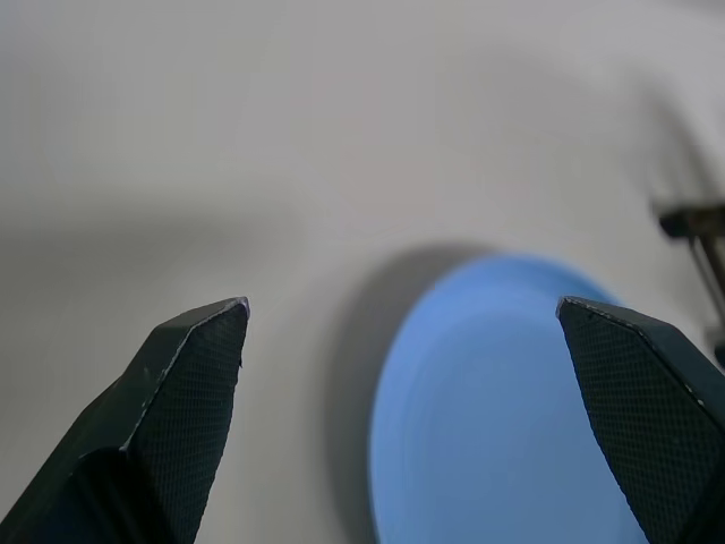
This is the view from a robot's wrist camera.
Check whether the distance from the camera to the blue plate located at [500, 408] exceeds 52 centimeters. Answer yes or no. No.
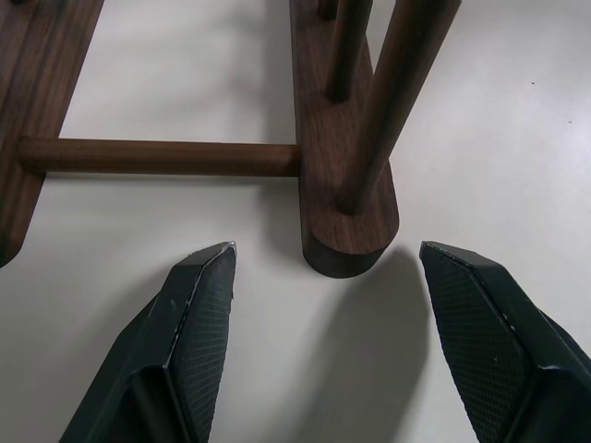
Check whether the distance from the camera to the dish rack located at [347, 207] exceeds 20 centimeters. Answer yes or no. No.
